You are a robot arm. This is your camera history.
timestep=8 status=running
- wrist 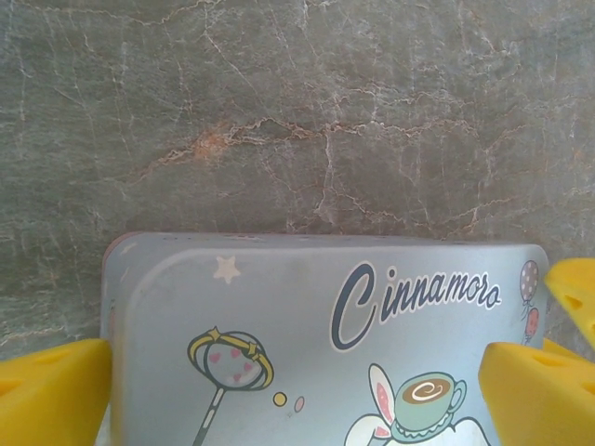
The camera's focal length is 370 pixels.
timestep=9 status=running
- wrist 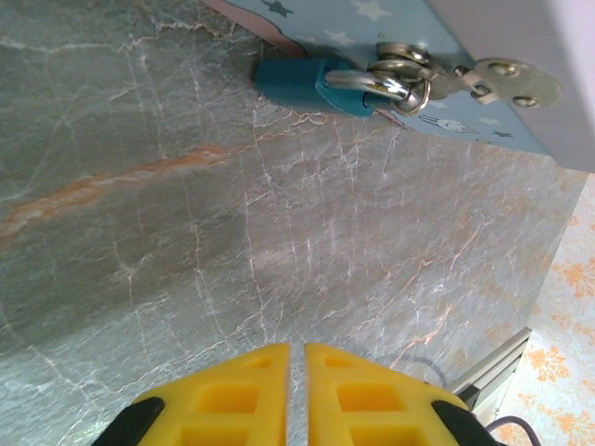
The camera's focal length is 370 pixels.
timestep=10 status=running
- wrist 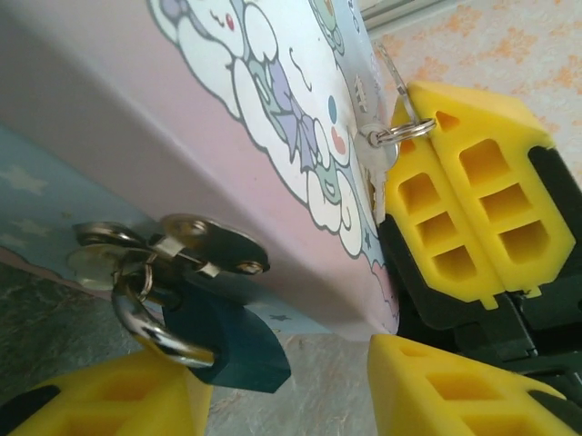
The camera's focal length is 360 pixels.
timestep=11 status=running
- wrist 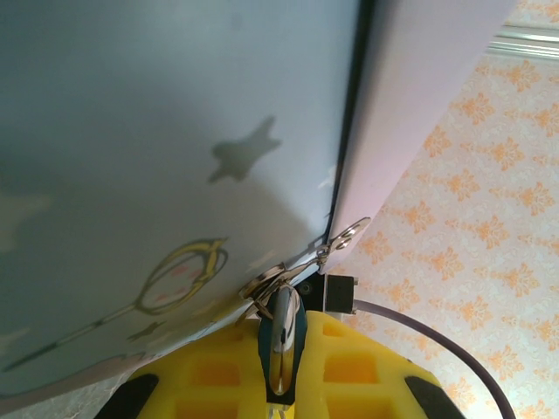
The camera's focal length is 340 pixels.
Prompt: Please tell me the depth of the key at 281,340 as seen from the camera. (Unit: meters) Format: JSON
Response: {"result_m": 0.070}

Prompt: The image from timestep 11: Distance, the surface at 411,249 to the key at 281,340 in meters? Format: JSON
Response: {"result_m": 0.599}

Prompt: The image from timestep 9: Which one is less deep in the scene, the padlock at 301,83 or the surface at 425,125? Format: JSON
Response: {"result": "padlock at 301,83"}

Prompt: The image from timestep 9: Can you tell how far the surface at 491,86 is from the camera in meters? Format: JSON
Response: {"result_m": 0.069}

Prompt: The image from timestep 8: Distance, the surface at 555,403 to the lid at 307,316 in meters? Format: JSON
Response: {"result_m": 0.052}

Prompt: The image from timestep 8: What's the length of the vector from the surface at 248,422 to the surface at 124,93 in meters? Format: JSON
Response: {"result_m": 0.117}

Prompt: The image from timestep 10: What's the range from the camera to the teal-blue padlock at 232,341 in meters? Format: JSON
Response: {"result_m": 0.068}

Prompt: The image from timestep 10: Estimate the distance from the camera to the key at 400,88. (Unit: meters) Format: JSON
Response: {"result_m": 0.099}

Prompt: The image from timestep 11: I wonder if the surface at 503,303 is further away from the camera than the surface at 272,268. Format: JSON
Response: {"result": true}

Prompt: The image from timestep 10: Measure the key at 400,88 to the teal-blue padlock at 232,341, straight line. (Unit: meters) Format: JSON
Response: {"result_m": 0.079}

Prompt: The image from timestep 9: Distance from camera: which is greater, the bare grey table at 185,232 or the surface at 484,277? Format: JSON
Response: {"result": "surface at 484,277"}

